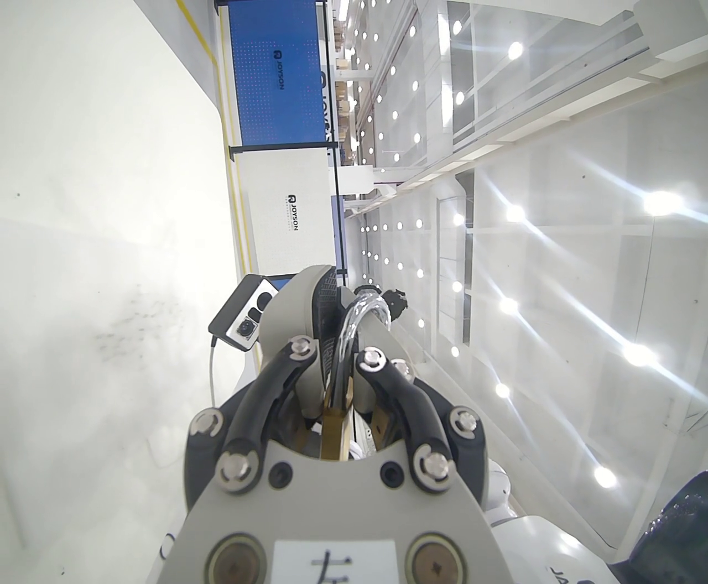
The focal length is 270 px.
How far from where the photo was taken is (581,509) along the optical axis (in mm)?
3281

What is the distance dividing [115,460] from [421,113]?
236.89 inches

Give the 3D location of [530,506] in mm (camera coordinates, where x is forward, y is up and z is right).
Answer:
(3502, -3056, 2655)

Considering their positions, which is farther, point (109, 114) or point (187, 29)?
point (187, 29)

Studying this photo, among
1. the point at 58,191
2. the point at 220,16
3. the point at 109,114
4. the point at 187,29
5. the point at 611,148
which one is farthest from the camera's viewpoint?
the point at 611,148

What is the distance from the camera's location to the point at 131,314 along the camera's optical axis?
0.827 feet

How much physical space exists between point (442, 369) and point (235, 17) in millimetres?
6307

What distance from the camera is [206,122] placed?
455 millimetres

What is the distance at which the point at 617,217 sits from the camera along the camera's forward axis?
2703mm

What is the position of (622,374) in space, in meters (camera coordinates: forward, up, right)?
(2.813, -0.953, 3.213)

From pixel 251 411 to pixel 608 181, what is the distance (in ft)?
13.708

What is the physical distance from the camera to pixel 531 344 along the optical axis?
12.548ft

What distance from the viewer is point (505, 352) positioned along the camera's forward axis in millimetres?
4249

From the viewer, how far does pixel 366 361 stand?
0.299ft

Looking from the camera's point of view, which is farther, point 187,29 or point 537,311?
point 537,311

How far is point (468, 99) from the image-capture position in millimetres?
3951

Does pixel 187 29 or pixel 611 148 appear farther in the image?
pixel 611 148

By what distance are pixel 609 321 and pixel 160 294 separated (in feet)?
13.855

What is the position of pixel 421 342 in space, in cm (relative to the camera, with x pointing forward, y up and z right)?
(624.2, -117.9, 184.1)

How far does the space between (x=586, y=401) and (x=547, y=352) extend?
74.1 centimetres

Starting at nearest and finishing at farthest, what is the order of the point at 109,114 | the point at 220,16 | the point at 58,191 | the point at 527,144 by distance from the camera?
the point at 58,191, the point at 109,114, the point at 220,16, the point at 527,144

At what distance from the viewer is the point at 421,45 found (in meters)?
4.380

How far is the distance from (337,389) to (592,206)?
4.176m
